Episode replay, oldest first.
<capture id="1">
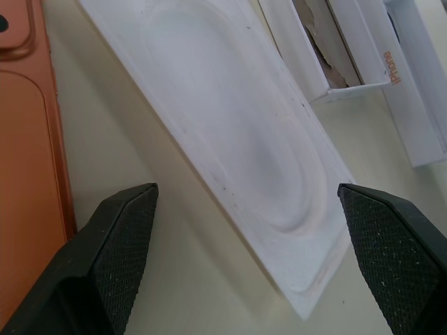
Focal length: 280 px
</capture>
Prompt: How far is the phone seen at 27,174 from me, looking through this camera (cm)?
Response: Looks like 7.5 centimeters.

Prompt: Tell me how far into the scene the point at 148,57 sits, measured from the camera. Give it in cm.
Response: Roughly 11.5 centimeters.

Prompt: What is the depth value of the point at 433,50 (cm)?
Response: Depth: 29.1 centimeters.

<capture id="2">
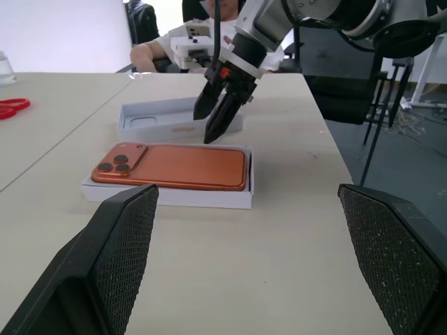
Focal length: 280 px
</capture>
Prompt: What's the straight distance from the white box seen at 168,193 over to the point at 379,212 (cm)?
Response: It's about 21.4 centimeters.

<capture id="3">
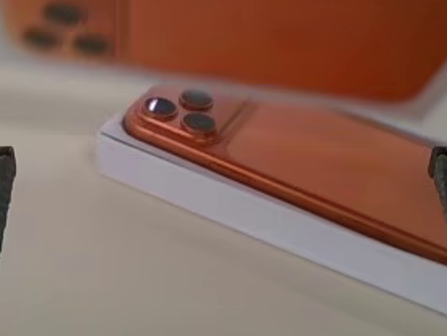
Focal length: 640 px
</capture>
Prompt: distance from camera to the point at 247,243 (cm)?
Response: It's roughly 26.2 centimeters from the lens.

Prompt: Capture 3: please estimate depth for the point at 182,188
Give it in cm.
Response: The point at 182,188 sits about 26.7 centimeters away.

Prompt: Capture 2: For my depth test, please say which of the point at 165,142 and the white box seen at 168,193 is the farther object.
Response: The point at 165,142, it's more distant.

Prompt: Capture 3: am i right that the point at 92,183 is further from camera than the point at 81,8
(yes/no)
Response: yes

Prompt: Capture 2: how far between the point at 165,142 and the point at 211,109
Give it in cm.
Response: Just about 7.9 centimeters.

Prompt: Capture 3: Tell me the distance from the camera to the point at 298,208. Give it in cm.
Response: Estimated at 25.5 centimeters.

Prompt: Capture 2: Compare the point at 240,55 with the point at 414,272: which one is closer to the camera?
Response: The closer one is the point at 414,272.

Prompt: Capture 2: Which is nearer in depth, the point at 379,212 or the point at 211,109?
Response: It's the point at 379,212.

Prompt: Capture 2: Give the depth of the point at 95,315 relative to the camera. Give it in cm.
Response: Estimated at 6.1 centimeters.

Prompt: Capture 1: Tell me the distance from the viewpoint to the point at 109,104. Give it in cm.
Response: I'd say 10.2 centimeters.

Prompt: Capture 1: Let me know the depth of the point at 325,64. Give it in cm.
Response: 20.1 centimeters from the camera.

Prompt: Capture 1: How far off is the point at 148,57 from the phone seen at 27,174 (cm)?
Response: Roughly 6.7 centimeters.

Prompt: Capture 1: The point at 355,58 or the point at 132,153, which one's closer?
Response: Going with the point at 132,153.

